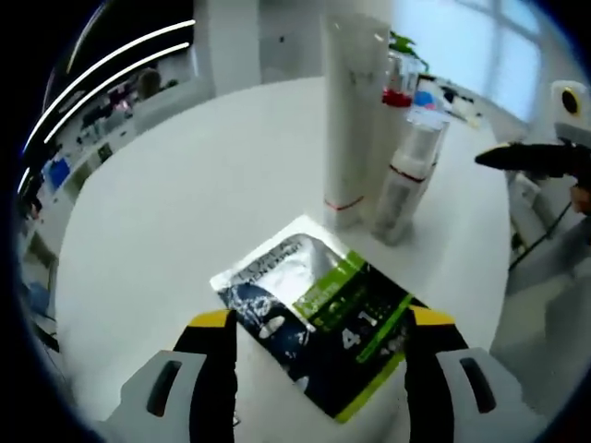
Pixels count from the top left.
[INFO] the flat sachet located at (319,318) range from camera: 13.6cm
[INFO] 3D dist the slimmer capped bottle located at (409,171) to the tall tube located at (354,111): 5.5cm
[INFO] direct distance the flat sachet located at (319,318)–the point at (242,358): 6.8cm
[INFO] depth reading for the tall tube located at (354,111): 10.4cm
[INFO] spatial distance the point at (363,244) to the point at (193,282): 16.9cm
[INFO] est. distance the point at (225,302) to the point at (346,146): 15.2cm
